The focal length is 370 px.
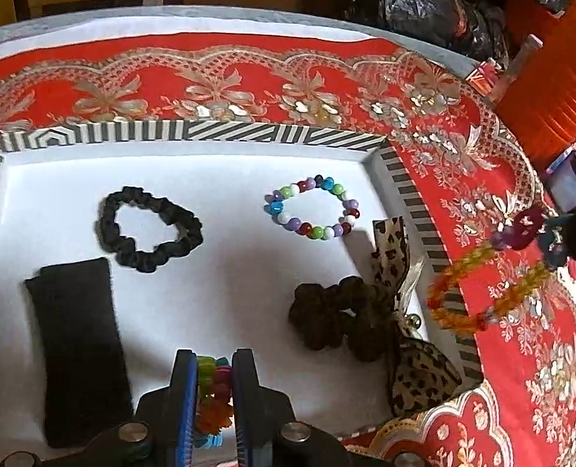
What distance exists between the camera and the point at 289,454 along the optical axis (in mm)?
71

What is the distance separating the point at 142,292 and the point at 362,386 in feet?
0.52

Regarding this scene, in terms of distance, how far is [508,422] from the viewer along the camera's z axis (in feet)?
0.86

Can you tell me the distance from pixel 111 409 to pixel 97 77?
0.32m

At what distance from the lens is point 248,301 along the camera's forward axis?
0.24 m

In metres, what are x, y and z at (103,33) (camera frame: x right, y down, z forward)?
(-0.210, -0.252, 0.362)

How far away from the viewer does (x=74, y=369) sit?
15.6 centimetres

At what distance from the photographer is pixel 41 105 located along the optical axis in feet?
0.91

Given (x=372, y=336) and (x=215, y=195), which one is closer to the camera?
(x=372, y=336)

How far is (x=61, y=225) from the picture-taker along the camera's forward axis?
22.0 centimetres

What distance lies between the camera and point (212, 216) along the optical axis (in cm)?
26.4

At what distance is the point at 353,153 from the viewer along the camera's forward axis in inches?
13.35

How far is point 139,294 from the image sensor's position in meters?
0.21

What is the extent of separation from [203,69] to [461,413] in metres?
0.41

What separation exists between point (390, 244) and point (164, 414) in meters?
0.21

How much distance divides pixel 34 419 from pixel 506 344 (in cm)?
39.0

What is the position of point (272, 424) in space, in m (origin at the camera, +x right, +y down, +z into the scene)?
(-0.002, 0.045, 0.080)

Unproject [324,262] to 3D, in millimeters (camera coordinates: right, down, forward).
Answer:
(27, 21, 276)

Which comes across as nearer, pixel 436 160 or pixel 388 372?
pixel 388 372

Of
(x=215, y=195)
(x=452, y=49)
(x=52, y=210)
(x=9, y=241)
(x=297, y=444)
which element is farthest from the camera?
(x=452, y=49)

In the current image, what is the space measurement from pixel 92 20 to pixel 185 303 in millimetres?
403

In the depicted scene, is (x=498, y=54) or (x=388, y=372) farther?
(x=498, y=54)

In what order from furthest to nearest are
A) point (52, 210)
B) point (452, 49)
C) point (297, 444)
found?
1. point (452, 49)
2. point (52, 210)
3. point (297, 444)
